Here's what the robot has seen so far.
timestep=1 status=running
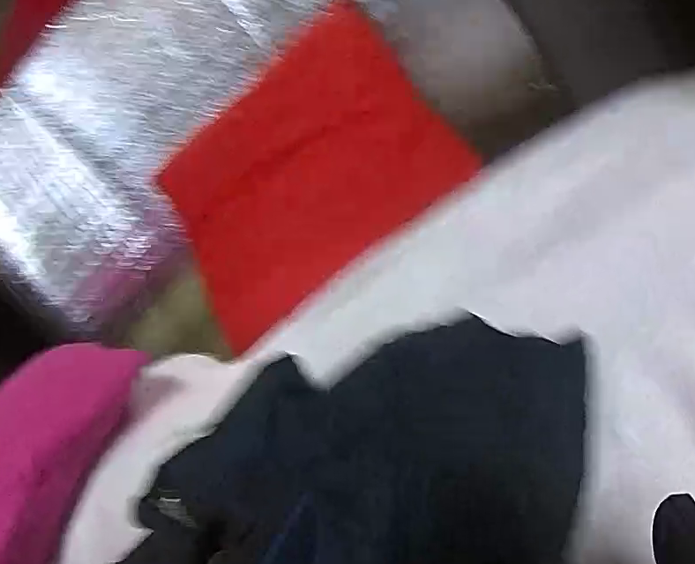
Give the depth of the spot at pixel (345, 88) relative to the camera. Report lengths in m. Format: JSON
{"answer_m": 0.655}
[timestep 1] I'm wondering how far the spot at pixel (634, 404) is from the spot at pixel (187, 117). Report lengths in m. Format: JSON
{"answer_m": 0.775}
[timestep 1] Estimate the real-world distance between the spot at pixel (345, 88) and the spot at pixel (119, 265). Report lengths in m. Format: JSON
{"answer_m": 0.516}
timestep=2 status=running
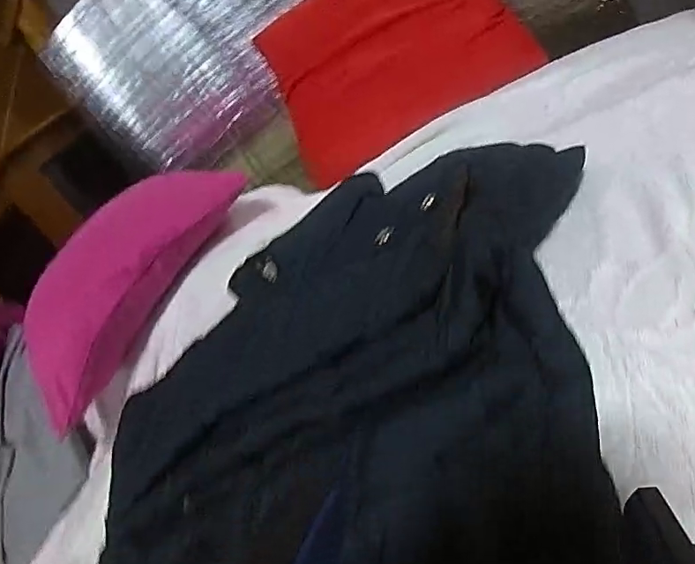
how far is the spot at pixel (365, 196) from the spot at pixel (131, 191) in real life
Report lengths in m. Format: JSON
{"answer_m": 0.418}
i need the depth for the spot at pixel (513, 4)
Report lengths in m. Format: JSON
{"answer_m": 0.807}
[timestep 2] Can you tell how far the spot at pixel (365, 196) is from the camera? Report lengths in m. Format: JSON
{"answer_m": 0.493}
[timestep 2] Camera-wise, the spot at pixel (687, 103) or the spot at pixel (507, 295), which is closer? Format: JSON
{"answer": "spot at pixel (507, 295)"}
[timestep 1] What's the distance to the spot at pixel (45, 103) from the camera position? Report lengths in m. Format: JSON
{"answer_m": 0.781}
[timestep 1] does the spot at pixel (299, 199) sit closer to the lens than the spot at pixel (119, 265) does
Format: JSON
{"answer": true}
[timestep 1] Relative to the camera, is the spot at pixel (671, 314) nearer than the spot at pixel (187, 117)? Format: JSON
{"answer": true}
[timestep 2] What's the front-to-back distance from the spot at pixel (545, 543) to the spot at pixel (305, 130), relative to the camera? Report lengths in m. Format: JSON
{"answer_m": 0.651}
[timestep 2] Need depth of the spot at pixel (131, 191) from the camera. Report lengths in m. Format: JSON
{"answer_m": 0.739}
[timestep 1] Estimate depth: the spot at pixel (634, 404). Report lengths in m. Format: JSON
{"answer_m": 0.200}
